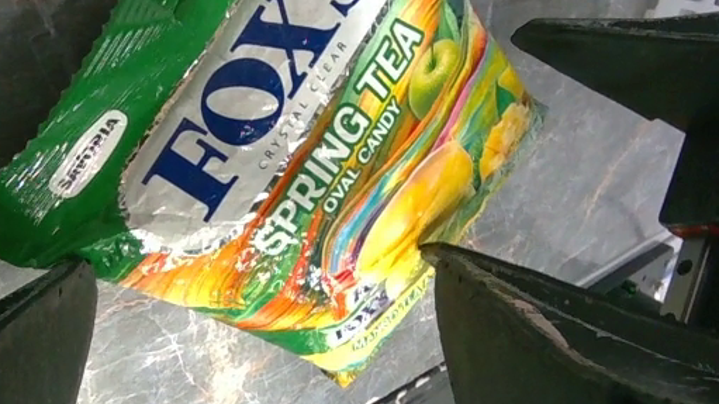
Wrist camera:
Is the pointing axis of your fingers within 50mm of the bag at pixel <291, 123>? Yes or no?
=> Yes.
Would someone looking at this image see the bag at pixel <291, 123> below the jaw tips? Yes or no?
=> No.
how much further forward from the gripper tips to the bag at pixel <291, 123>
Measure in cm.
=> 2.9cm.
